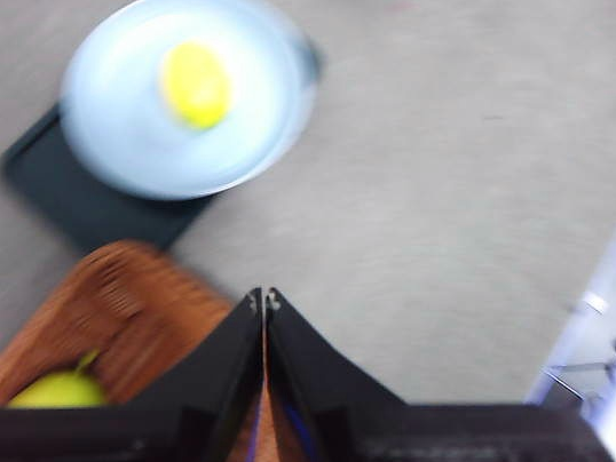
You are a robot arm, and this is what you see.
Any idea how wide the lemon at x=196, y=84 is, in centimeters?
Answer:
5.4 centimeters
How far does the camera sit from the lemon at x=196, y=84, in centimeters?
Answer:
41.0 centimeters
